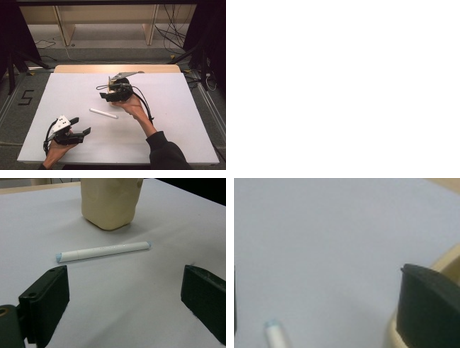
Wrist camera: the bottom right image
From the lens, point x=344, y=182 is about 0.387 meters away.
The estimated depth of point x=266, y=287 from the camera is 0.285 meters.
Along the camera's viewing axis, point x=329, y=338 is 0.254 meters out.
